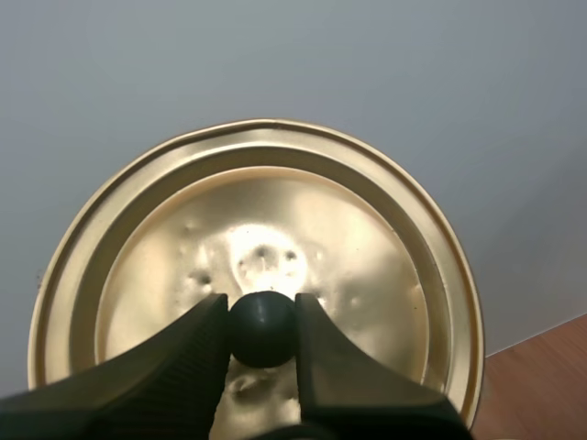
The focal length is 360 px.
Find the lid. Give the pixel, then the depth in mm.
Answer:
(367,238), 150 mm

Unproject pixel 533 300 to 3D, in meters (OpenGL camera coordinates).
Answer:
(0.317, -0.115, -0.477)

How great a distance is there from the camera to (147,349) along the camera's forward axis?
0.265 feet

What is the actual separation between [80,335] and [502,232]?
405mm

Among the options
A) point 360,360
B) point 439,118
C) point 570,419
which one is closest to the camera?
point 360,360

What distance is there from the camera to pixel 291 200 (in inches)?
5.99

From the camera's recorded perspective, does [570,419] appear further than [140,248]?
Yes

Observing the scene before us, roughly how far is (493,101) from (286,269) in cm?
26.6

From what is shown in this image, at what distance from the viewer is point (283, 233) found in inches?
5.89

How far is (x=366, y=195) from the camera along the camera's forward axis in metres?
0.152

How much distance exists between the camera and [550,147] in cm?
34.6

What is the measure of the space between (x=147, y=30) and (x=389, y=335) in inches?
9.20

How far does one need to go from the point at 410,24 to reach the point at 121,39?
202 mm

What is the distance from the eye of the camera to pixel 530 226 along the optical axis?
39.9cm

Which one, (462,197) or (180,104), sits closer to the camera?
(180,104)

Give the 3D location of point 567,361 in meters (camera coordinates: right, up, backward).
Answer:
(0.367, -0.200, -0.483)

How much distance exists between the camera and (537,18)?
278 mm

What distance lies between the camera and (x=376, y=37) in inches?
10.27
